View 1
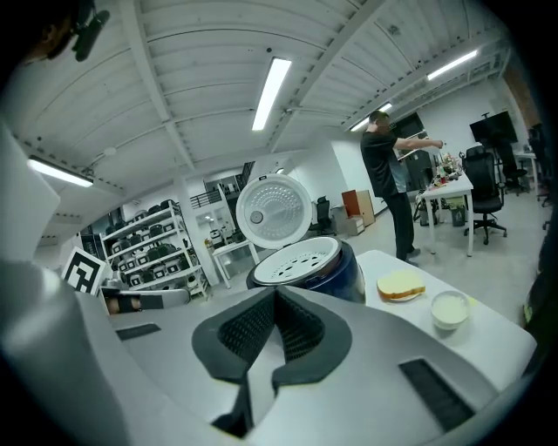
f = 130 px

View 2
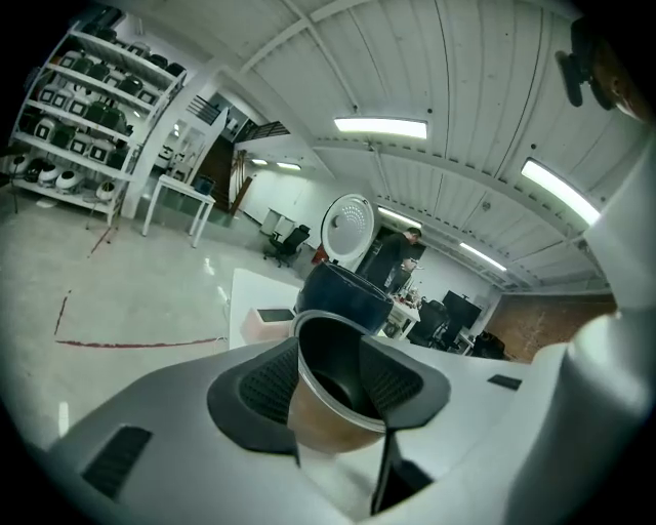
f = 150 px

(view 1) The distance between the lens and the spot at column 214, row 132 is 2.1 m.
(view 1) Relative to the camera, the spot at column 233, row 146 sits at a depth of 2.8 m.
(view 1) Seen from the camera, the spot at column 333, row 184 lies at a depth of 3.3 m.
